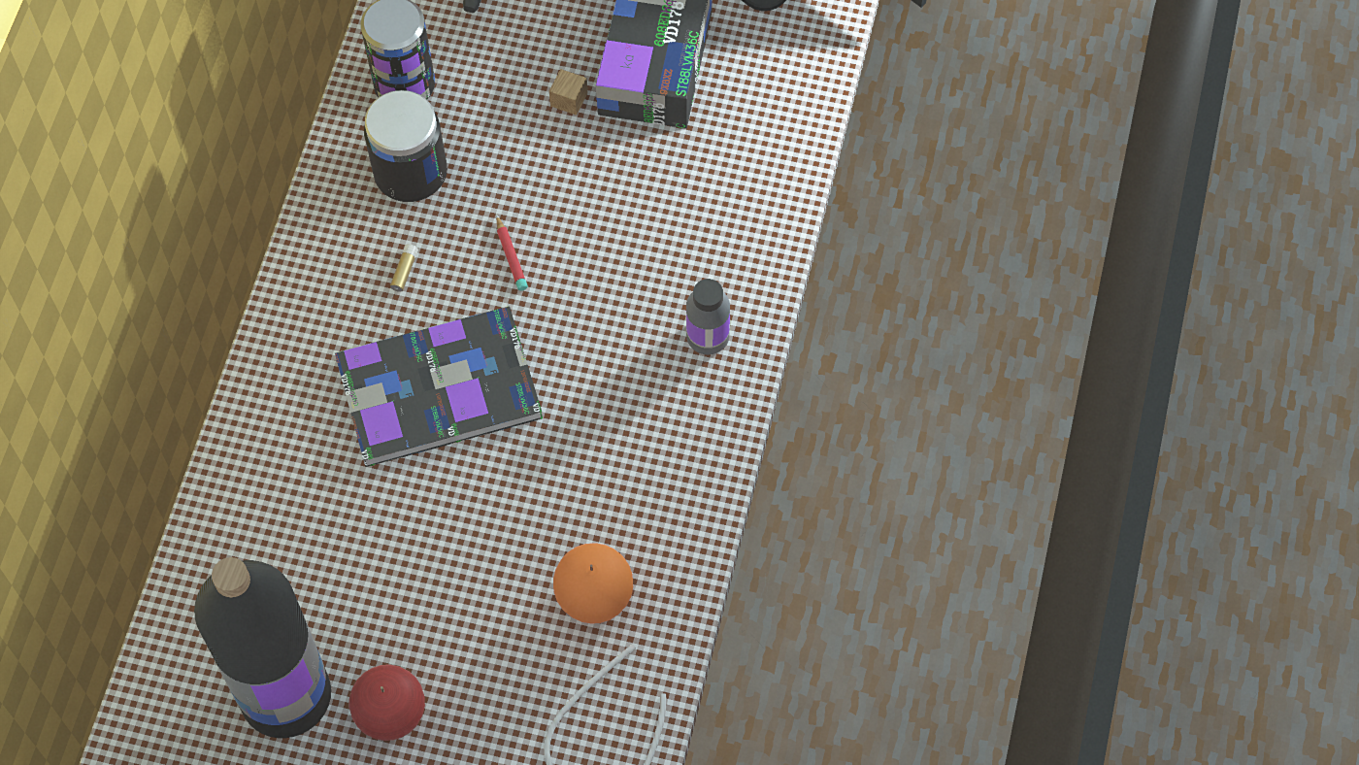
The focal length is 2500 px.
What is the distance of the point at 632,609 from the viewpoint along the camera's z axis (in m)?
2.418

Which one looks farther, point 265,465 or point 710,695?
point 710,695

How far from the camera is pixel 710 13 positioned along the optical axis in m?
2.701

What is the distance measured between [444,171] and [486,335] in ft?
0.648

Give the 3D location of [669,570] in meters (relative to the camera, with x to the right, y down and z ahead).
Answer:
(-0.010, 0.183, 2.435)

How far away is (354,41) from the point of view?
2708mm

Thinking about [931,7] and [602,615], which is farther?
[931,7]

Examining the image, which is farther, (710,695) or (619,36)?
(710,695)

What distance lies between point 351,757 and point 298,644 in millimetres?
191

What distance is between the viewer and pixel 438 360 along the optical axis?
2519 millimetres

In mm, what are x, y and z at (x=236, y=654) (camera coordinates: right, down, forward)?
(-383, 235, 2155)

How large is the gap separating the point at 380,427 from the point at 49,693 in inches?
19.27

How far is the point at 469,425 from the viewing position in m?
2.487

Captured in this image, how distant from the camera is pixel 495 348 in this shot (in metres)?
2.525

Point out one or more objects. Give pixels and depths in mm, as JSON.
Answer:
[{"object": "jar", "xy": [405, 146], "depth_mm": 2525}]

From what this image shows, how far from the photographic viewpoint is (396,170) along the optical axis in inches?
100.60

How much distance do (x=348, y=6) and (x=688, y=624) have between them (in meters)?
1.150

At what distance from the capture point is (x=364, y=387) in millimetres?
2507
